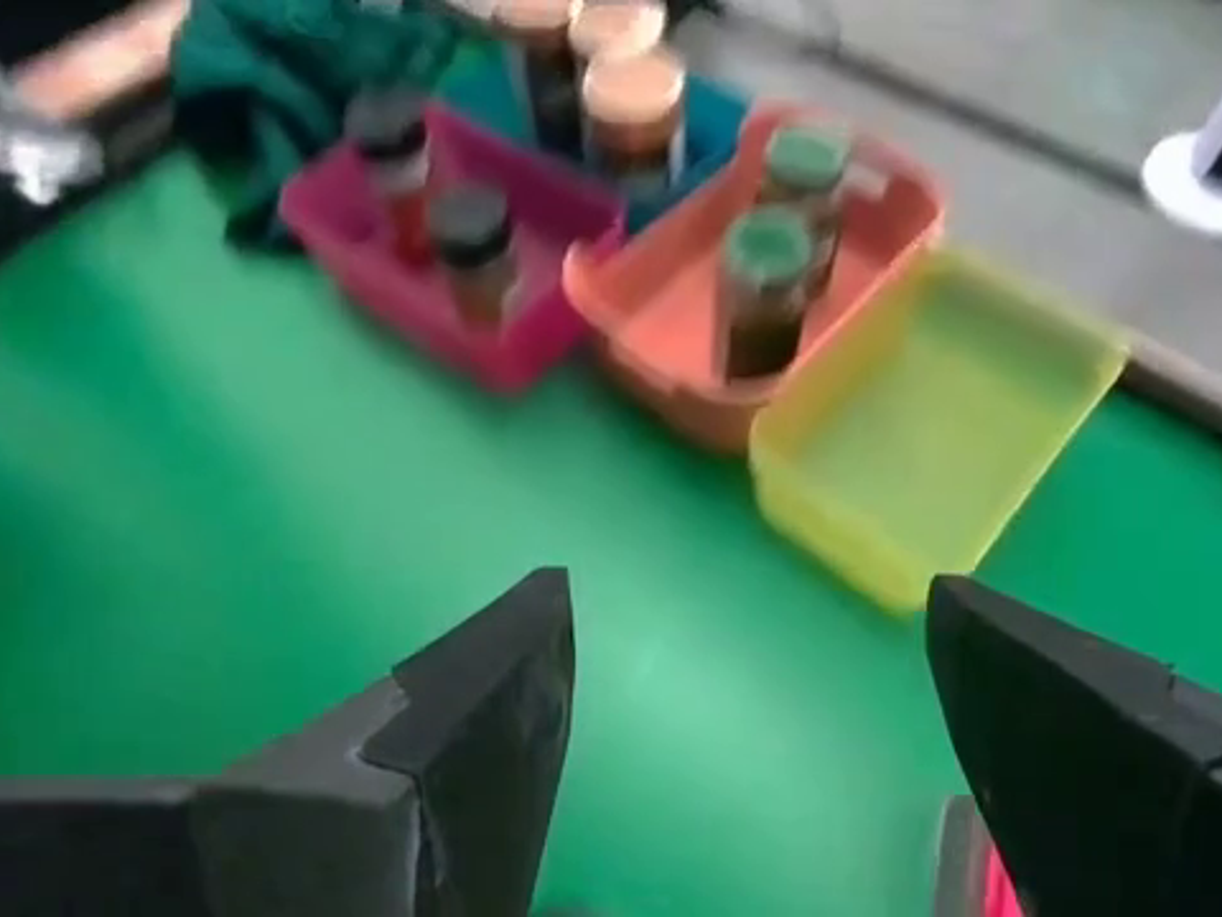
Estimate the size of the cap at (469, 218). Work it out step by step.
Physical span ≈ 4.5 cm
Edge pixels: (469, 184), (469, 266)
Span in the image = 266 - 184 = 82 px
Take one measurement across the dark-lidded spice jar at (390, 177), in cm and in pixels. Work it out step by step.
Physical span ≈ 10.2 cm
Edge pixels: (382, 93), (398, 255)
Span in the image = √((398 - 382)² + (255 - 93)²) = 163 px
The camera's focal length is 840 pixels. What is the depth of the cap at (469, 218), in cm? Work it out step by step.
Distance from the camera = focal length × physical span / span in the image = 840 × 4.5 / 82 = 46.1 cm
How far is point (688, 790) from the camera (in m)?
0.391
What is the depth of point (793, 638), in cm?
42.9
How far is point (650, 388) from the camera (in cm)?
45.6
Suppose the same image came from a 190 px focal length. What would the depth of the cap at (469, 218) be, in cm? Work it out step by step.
Distance from the camera = focal length × physical span / span in the image = 190 × 4.5 / 82 = 10.4 cm
